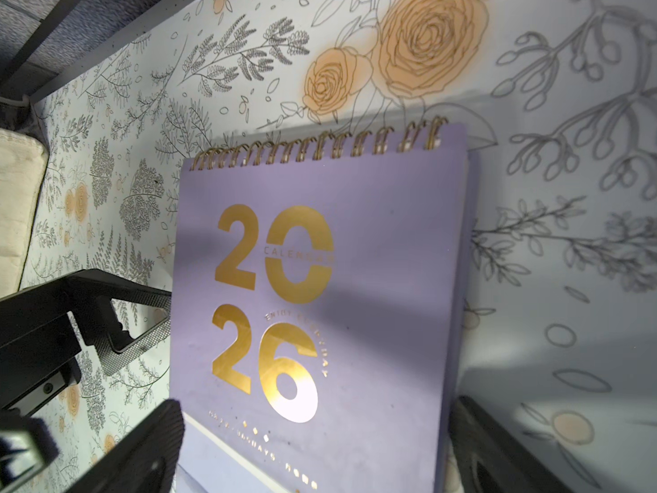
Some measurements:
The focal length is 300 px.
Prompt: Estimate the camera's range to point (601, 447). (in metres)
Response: Approx. 0.080 m.

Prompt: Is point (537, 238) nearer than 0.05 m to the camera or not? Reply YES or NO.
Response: NO.

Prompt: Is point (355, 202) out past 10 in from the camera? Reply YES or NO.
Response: NO.

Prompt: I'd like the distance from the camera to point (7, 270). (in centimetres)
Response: Approx. 44.2 cm.

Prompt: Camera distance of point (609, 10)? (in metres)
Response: Approx. 0.082 m.

